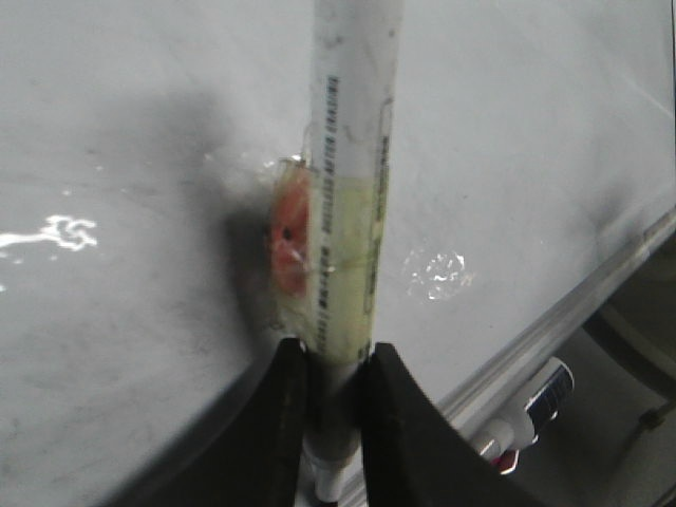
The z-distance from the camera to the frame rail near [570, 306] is 287 millimetres.
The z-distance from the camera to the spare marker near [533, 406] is 395 millimetres.
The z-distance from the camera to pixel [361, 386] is 107 millimetres.
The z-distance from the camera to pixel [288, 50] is 128 millimetres.
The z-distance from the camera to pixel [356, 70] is 75 millimetres.
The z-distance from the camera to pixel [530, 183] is 244 millimetres.
